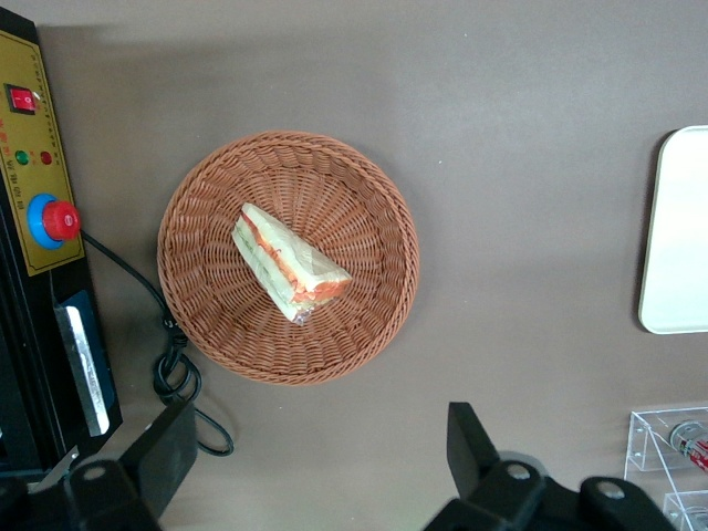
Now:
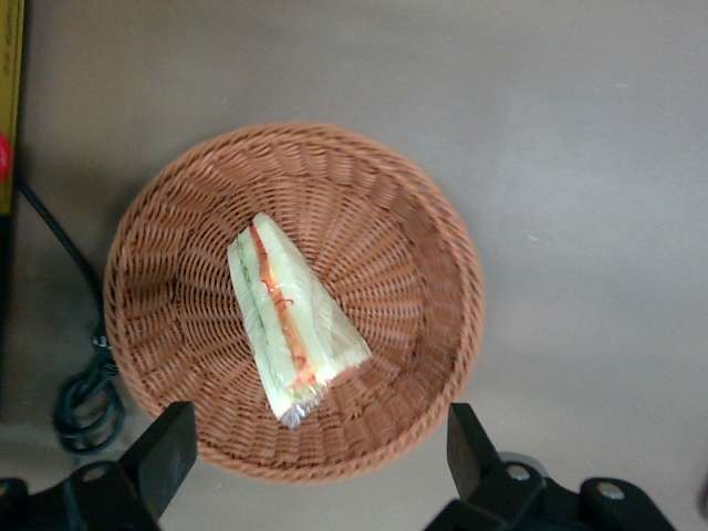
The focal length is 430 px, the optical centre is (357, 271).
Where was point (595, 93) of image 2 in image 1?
[448, 47]
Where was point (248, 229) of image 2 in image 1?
[241, 217]
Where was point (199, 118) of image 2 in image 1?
[186, 154]
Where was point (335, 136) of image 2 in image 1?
[275, 136]
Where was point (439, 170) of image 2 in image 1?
[358, 136]
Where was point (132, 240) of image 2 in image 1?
[169, 246]
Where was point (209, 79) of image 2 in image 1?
[184, 125]
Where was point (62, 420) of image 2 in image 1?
[160, 387]
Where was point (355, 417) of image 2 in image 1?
[356, 326]
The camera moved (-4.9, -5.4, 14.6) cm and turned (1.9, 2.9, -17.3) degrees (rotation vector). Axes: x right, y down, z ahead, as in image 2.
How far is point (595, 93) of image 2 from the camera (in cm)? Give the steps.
In image 1: (448, 47)
Lens distortion: small
Without the rotation = (448, 47) rotated by (-1.9, -2.9, 17.3) degrees = (483, 100)
Shift in x = 483 − 595 = -112 px
Pixels from centre = 483 − 357 = 126 px
Depth = (focal length × move right − pixels from centre × move ahead) / shift = (430 × (-4.9) − 126 × 14.6) / (-112) = (-2107 − 1839.6) / (-112) = -3946.6 / (-112) = 35.2 cm
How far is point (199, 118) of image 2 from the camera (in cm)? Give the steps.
In image 1: (186, 154)
Lens distortion: small
Without the rotation = (186, 154) rotated by (-1.9, -2.9, 17.3) degrees = (204, 118)
Shift in x = 204 − 199 = 5 px, too small to triangulate
Depth ≈ 35.0 cm
